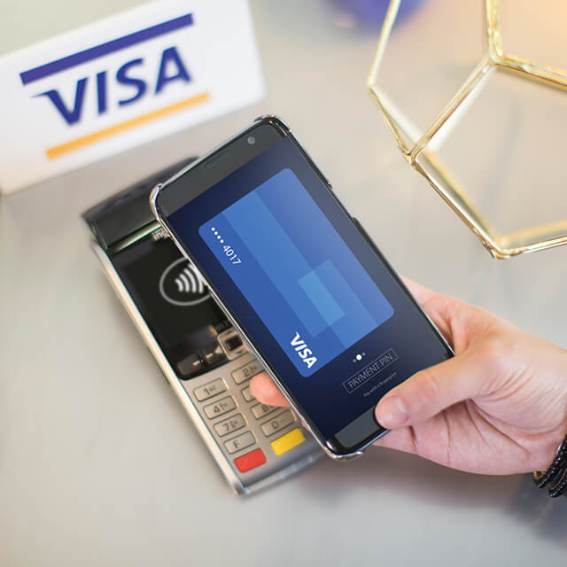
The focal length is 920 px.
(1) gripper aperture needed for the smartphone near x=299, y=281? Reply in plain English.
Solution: About 8.0cm.
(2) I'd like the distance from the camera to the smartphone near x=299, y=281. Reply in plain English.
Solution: Maybe 40.5cm.
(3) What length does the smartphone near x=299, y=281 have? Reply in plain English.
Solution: It's 14.6cm long.
